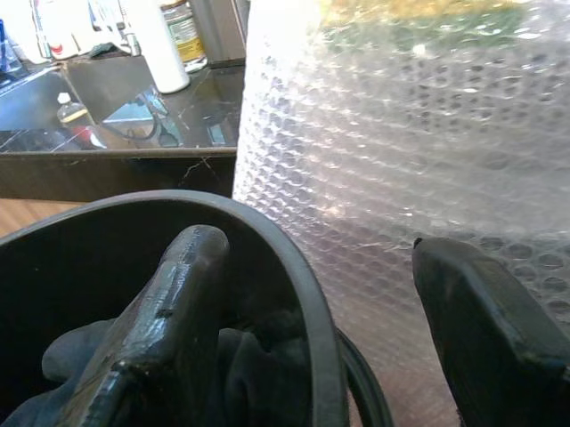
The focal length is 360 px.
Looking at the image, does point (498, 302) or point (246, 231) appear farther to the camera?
point (246, 231)

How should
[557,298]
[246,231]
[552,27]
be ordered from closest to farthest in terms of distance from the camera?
[552,27] < [557,298] < [246,231]

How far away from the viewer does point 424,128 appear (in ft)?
0.438

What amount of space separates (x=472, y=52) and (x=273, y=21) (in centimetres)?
8.0

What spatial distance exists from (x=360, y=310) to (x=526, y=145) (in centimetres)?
11.9

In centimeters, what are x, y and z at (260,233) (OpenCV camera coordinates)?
(-1.4, 1.0, 17.8)

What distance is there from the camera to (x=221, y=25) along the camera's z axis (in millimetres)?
630

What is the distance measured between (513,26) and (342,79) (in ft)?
0.201

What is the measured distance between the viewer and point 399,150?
14.2cm

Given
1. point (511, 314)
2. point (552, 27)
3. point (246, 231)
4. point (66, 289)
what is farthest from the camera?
point (66, 289)

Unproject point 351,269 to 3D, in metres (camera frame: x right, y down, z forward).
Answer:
(0.033, 0.029, 0.190)

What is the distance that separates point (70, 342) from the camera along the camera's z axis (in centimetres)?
22.3

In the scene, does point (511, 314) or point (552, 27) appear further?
point (552, 27)

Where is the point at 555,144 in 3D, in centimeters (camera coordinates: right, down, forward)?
(8.4, -2.2, 11.5)

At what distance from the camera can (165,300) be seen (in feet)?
0.214

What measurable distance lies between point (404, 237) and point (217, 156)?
0.306 m

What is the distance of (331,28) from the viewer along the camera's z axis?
0.472 feet

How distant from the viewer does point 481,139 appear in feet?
0.407

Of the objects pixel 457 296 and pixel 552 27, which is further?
pixel 552 27

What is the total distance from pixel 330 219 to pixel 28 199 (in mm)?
684

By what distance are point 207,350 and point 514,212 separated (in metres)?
0.115

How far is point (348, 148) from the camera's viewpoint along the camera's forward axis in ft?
0.518

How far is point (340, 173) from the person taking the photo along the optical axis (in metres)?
0.167
